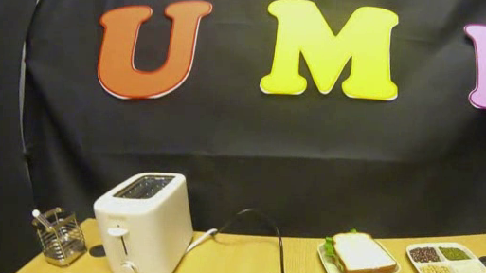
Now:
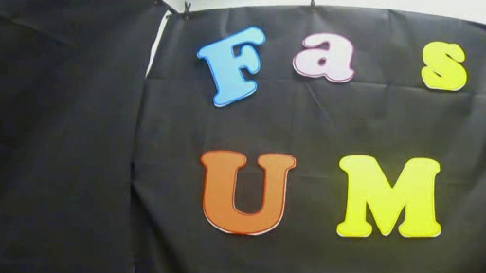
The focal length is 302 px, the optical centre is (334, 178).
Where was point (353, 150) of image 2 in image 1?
out of view
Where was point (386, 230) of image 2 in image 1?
[325, 87]
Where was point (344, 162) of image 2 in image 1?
[274, 6]
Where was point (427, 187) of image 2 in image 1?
[381, 39]
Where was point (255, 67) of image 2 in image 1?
out of view
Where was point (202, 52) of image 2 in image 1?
out of view
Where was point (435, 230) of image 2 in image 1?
[390, 92]
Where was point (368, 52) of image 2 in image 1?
out of view
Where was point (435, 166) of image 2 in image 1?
[392, 18]
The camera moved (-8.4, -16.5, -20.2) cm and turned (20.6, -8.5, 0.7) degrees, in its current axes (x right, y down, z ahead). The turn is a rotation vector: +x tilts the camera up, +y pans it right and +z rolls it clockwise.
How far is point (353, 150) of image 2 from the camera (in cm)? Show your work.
In image 1: out of view, so can't triangulate
Depth ≈ 100.1 cm
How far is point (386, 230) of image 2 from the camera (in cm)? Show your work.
In image 1: (325, 87)
Lens distortion: too large to triangulate
Depth ≈ 94.8 cm
